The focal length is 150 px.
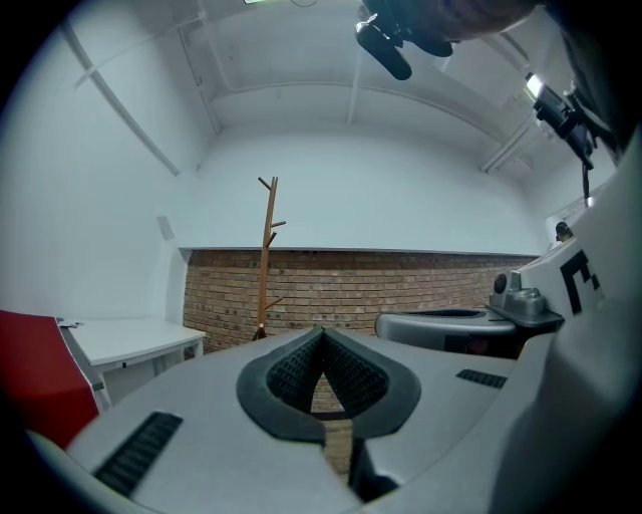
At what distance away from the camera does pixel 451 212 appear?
1246 mm

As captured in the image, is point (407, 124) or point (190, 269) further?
point (407, 124)

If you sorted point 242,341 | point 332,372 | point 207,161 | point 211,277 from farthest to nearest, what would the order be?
point 207,161 → point 211,277 → point 242,341 → point 332,372

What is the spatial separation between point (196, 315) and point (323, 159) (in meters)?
1.913

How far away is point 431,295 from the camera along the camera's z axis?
1.180m

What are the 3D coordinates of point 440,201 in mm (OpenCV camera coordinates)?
(1216, -545, 1271)

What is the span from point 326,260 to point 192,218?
1.350 meters

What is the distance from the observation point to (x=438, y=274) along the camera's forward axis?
4.033 feet

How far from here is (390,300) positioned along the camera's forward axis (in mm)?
1168

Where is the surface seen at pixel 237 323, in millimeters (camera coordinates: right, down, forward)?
(-699, 573, 1093)

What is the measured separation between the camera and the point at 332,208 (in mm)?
1207

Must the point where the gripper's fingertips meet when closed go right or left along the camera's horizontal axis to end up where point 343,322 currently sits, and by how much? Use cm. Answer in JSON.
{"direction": "right", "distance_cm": 16.1}

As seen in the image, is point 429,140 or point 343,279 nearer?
point 343,279

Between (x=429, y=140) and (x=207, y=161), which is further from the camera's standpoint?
(x=429, y=140)

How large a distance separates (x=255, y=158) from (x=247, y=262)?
107.7 cm

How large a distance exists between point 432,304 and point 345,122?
222.3 cm

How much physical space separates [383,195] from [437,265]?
2.789ft

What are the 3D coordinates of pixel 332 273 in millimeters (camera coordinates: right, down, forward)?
(86, 155, 1217)

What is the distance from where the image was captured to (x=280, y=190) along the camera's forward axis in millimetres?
1244

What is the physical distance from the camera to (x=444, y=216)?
122.9 cm

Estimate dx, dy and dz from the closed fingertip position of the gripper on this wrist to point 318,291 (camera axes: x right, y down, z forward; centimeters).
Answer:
(-3.6, 24.2, 106.9)

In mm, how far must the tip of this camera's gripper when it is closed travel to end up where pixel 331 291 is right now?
1100

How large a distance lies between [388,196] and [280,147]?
121.4cm

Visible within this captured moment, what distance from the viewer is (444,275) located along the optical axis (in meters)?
1.227

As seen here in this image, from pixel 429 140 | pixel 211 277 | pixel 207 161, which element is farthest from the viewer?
pixel 429 140

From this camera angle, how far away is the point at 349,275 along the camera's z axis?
3.985 ft

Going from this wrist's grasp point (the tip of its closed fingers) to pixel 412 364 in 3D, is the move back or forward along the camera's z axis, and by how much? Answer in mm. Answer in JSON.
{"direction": "back", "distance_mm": 60}
